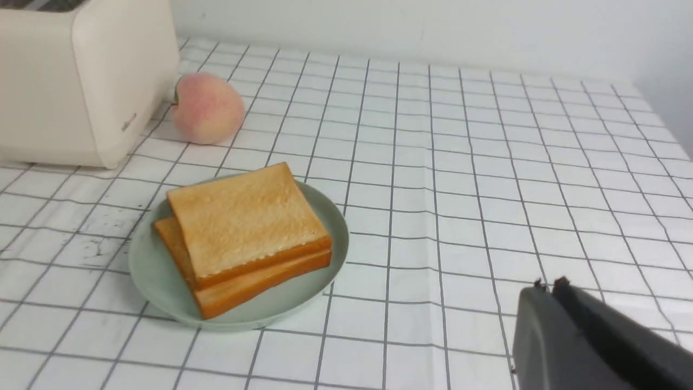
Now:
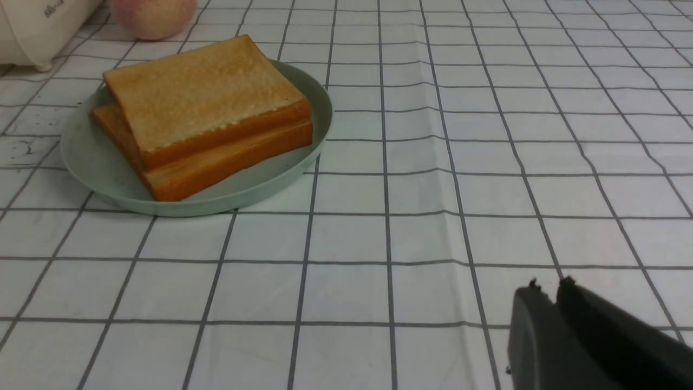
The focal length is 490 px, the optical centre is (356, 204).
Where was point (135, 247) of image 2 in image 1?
[182, 357]
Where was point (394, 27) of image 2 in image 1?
[407, 148]
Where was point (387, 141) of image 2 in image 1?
[391, 267]
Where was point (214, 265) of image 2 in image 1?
[244, 380]
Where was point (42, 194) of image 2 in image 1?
[109, 297]
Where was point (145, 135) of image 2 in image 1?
[200, 259]
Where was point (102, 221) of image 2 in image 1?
[157, 328]
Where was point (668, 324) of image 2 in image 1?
out of view
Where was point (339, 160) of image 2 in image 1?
[351, 283]
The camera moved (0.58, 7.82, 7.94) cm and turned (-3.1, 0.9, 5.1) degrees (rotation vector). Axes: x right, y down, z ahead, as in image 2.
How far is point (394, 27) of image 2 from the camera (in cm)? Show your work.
Match in image 1: (407, 148)
Lens distortion: small
Corrected for the turn = (407, 148) rotated by (3.1, -0.9, -5.1) degrees = (393, 117)
Parallax in y = 117 - 27 = 90 px
Pixels from centre = 117 - 204 = -87 px
Depth = (focal length · move down - pixels from centre · move ahead) / parallax = (490 · 7.82 - (-87) · 7.94) / 90 = (3831.8 - (-690.78)) / 90 = 4522.58 / 90 = 50.3 cm
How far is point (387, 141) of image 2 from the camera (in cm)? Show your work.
Match in image 1: (391, 267)
Lens distortion: small
Corrected for the turn = (391, 267) rotated by (3.1, -0.9, -5.1) degrees = (387, 237)
Parallax in y = 237 - 141 = 96 px
Pixels from centre = 237 - 204 = 33 px
Depth = (focal length · move down - pixels from centre · move ahead) / parallax = (490 · 7.82 - 33 · 7.94) / 96 = (3831.8 - 262.02) / 96 = 3569.78 / 96 = 37.2 cm
